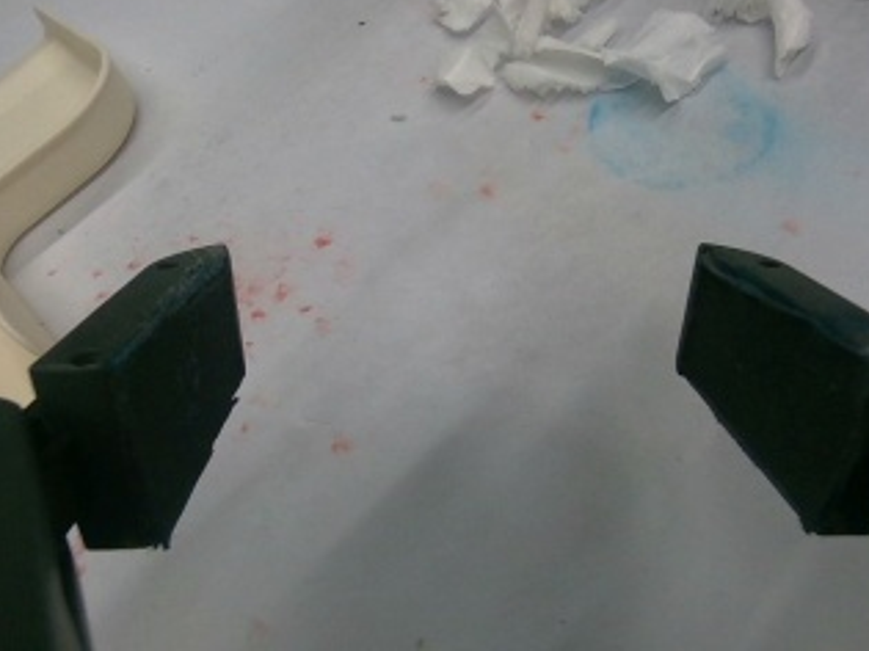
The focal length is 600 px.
How long is the faint blue stain at pixel x=688, y=144 please? -> 5 centimeters
